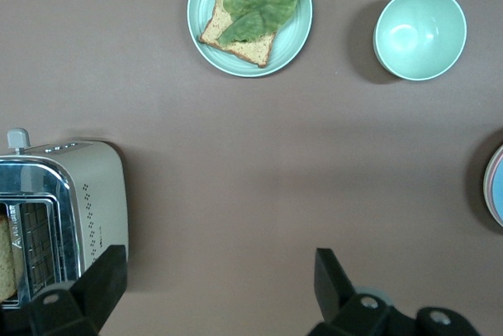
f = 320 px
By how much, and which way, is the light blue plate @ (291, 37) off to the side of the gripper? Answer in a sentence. Compared with the fingertips, the light blue plate @ (291, 37) sits off to the side by 9.1 centimeters to the right.
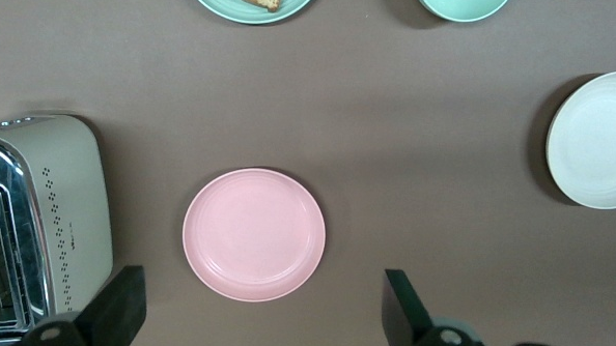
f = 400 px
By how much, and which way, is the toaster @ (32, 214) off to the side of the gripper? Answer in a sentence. Compared with the fingertips, the toaster @ (32, 214) sits off to the side by 23.8 centimeters to the left.
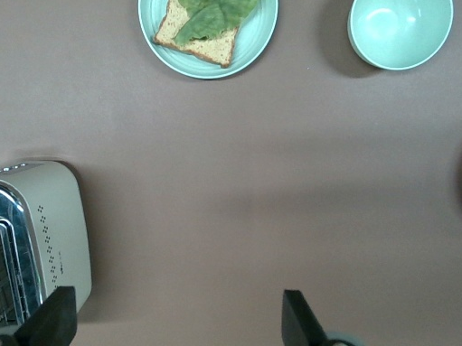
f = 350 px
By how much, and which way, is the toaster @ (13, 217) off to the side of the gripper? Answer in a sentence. Compared with the fingertips, the toaster @ (13, 217) sits off to the side by 20.3 centimeters to the left.
